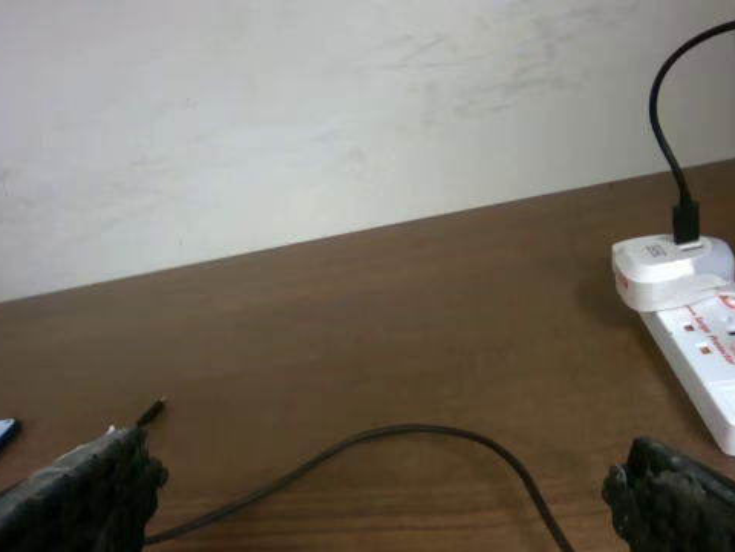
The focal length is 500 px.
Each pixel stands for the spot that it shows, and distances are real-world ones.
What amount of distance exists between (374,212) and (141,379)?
32.4 cm

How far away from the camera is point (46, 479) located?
7.3 cm

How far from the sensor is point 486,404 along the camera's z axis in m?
0.33

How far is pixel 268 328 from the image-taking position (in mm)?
493

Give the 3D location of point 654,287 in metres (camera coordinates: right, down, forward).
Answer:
(0.190, 0.008, 0.318)

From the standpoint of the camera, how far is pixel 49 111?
0.61 metres

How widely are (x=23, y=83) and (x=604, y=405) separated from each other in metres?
0.70

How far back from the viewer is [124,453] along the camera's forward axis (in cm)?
8.7

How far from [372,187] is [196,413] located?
0.34m

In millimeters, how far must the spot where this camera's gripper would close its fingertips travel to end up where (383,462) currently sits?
233

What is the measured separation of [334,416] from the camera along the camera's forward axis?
361 mm

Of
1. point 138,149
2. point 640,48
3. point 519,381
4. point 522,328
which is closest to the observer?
point 519,381

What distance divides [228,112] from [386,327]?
0.33 meters

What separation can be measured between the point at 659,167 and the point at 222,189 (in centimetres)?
53.1

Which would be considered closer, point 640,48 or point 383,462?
point 383,462

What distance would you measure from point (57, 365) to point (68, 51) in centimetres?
35.2

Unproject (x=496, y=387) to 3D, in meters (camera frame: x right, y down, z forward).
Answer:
(0.090, 0.077, 0.342)

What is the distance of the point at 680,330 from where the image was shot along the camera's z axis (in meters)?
0.30

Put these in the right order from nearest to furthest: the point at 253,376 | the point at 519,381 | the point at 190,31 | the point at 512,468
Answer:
the point at 512,468 → the point at 519,381 → the point at 253,376 → the point at 190,31

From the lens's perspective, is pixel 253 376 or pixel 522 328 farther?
pixel 253 376

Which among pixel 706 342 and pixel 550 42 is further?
pixel 550 42

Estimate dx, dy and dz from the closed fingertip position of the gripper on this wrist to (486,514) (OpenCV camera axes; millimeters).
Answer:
(60, 93, 168)

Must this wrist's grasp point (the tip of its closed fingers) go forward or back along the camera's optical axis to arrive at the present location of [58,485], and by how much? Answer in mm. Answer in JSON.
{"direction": "back", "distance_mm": 23}

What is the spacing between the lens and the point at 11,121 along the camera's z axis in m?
0.62

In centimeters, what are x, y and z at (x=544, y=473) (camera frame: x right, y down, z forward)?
(10.0, 11.1, 27.4)

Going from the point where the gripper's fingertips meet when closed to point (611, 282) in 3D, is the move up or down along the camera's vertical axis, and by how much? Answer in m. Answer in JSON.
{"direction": "up", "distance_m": 0.029}

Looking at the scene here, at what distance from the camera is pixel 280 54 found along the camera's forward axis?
1.804 ft
